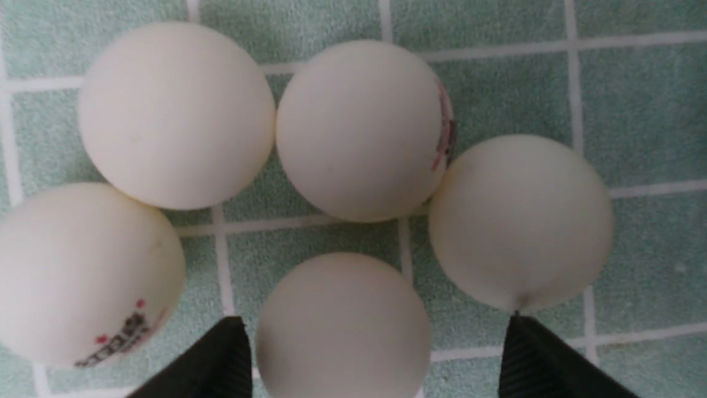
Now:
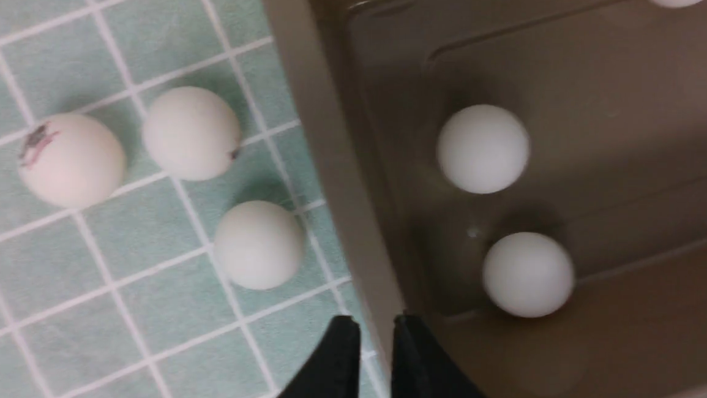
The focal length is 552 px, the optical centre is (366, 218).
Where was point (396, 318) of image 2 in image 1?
on the gripper
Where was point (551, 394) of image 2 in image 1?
out of view
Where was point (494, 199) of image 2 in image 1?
out of view
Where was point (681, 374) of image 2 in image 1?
out of view
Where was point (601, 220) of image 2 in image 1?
out of view
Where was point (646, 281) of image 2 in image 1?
out of view
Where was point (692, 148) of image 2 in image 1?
out of view
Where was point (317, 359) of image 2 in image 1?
on the gripper
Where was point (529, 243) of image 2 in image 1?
out of view
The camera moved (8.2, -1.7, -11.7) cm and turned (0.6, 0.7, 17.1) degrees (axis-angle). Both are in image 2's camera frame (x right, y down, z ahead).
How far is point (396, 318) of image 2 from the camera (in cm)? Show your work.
Match in image 1: it moves with the camera, so can't triangulate
Estimated depth ≈ 11.2 cm
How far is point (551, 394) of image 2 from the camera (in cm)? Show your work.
Match in image 1: out of view, so can't triangulate
Estimated depth ≈ 21.0 cm
